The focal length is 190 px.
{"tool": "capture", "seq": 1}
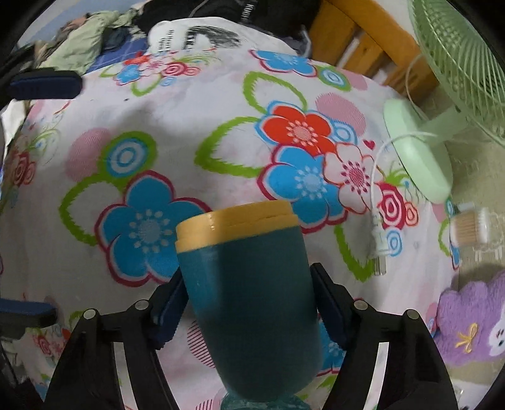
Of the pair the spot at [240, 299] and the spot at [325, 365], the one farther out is the spot at [325, 365].
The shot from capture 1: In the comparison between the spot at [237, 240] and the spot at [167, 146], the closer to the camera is the spot at [237, 240].
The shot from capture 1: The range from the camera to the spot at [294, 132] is 6 inches.
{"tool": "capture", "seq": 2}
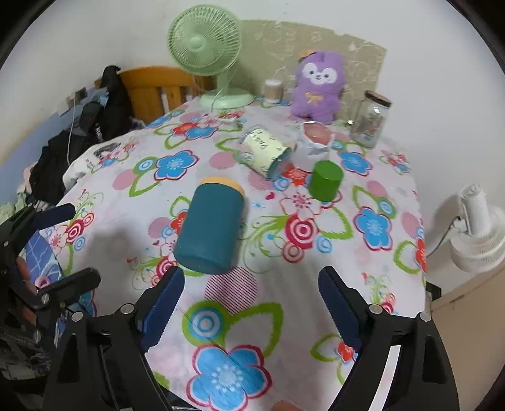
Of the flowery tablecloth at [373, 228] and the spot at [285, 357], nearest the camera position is the spot at [285, 357].
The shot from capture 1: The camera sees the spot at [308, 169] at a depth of 6 inches.
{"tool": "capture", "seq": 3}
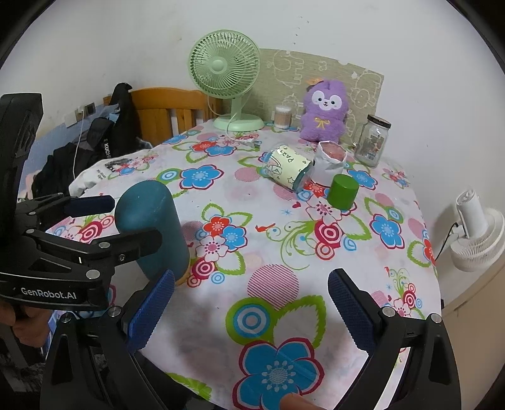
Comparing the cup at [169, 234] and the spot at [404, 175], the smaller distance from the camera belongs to the cup at [169, 234].
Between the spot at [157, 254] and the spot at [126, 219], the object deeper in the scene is the spot at [157, 254].
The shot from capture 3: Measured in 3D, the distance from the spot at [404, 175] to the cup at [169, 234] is 26 inches.
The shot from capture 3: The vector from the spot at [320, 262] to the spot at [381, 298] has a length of 4 inches.
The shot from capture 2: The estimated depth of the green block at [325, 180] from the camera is 11 inches.
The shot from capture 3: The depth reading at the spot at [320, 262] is 9 inches.
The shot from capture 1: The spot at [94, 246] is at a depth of 4 inches.
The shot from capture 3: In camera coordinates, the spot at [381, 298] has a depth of 8 inches.
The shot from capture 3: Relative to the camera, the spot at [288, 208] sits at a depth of 12 inches.
